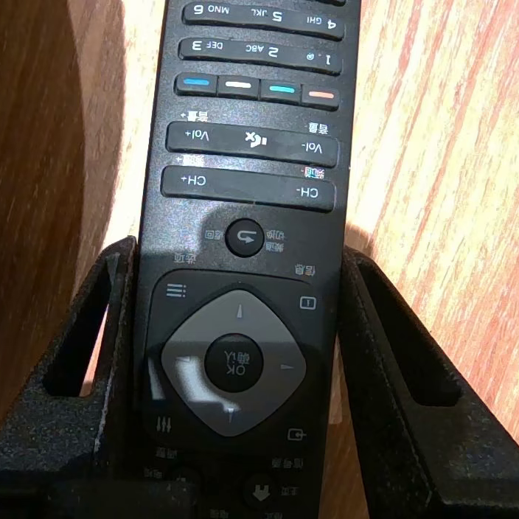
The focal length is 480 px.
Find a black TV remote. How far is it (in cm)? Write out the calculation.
Position in the image: (242, 225)
Endpoints: (140, 250), (339, 266)
Span in pixels = √((339 − 140)² + (266 − 250)²) = 200 px
True span ≈ 3.8 cm
Distance from the camera = focal length × true span ÷ span in pixels = 480 × 3.8 ÷ 200 = 9.1 cm
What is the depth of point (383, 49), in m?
0.136
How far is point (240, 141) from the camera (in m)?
0.092
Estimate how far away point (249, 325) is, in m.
0.086
